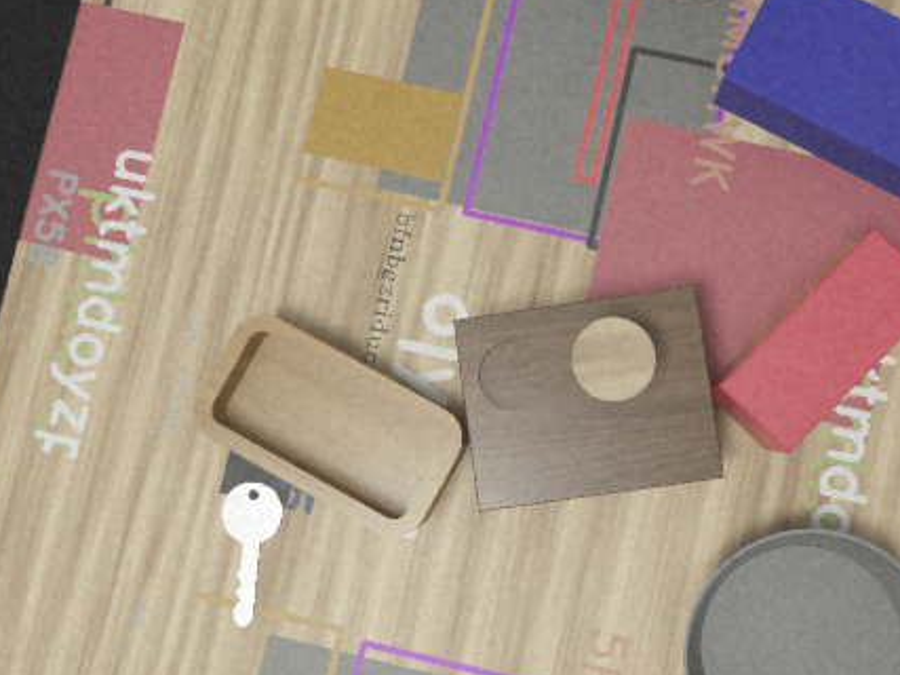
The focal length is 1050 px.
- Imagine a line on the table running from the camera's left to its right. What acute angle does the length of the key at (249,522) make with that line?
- 86°
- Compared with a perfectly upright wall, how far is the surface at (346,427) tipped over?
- 90°
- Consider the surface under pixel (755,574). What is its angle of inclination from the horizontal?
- 1°
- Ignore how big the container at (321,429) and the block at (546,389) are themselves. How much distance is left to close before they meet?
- 0.4 cm
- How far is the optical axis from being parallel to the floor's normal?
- 9°
